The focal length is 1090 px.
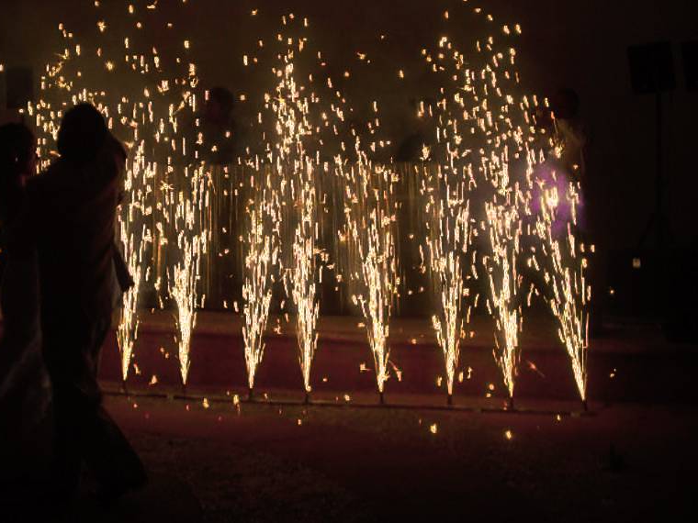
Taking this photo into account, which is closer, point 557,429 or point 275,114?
point 557,429

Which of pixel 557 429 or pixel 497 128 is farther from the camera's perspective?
pixel 497 128

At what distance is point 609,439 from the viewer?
20.2ft

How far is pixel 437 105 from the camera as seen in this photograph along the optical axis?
10698mm

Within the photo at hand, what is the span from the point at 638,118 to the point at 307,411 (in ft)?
18.7

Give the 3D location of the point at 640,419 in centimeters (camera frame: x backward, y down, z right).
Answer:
(-666, 97, 179)

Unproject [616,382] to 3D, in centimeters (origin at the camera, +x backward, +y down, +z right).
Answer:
(-721, 80, 178)

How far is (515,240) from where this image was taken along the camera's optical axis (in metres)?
8.72

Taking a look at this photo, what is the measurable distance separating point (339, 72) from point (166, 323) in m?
4.29

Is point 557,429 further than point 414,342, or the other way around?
point 414,342

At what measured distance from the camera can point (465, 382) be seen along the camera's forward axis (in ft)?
24.1

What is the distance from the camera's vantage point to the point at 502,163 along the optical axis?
929 cm

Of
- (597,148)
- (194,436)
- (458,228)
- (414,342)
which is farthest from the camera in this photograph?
(597,148)

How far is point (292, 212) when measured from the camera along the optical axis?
907cm

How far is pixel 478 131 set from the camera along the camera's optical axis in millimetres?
10071

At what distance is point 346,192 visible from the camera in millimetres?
9039

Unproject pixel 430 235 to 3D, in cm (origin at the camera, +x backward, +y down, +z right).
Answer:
(-903, -22, 68)

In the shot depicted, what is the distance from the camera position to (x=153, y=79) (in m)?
11.2

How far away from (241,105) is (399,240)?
347cm

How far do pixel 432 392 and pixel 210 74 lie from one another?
5633 millimetres

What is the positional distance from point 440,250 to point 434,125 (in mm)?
1759

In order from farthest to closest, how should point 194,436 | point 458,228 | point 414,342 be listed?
point 458,228 > point 414,342 > point 194,436

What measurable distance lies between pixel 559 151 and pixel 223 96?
2943 mm
